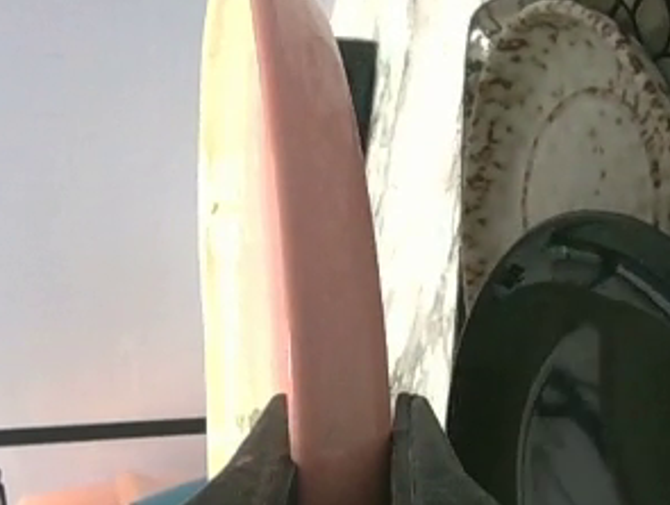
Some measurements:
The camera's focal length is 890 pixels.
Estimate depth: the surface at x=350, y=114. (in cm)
13.6 centimeters.
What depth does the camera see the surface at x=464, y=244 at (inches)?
12.1 inches.
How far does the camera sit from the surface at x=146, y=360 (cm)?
80.4 centimeters.
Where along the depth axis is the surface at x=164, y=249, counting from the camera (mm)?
713 millimeters.
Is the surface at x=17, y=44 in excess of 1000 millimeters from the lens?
No.
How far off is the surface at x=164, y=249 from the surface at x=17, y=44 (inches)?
7.9 inches.
